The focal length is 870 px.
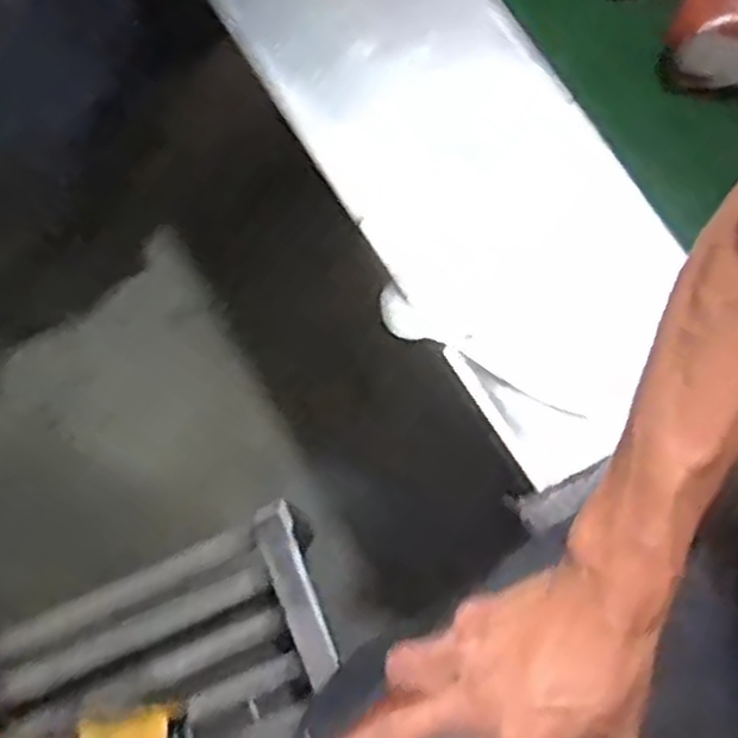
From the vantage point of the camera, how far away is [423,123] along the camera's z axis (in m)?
0.782

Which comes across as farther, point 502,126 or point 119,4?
point 119,4

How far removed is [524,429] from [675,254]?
20.6 centimetres

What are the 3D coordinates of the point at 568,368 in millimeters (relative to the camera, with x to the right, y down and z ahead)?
(167, -1, 715)

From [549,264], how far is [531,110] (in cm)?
15.0

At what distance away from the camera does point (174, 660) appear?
1102 mm

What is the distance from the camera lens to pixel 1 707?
1103mm

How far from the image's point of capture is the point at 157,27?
3.322ft

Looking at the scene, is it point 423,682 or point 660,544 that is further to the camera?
point 423,682

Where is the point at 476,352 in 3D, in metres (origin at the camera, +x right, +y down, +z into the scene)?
(0.089, -0.014, 0.708)

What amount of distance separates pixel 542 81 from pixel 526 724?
57.9 centimetres

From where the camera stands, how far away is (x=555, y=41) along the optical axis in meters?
0.877

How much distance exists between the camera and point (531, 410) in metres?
0.701

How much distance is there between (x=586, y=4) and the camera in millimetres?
853

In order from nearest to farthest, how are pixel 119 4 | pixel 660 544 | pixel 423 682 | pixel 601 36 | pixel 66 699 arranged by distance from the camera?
pixel 660 544 → pixel 423 682 → pixel 601 36 → pixel 119 4 → pixel 66 699

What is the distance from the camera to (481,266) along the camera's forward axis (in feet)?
2.418

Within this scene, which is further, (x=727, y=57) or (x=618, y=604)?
(x=727, y=57)

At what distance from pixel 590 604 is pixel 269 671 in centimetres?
76.0

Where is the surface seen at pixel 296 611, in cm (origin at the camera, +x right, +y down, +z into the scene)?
(-8.6, 29.8, 109.5)

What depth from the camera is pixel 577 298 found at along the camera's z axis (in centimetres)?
73.3

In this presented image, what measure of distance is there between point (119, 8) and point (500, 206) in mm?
531

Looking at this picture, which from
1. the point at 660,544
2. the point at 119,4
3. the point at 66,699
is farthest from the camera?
the point at 66,699

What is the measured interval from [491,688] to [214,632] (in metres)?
0.753
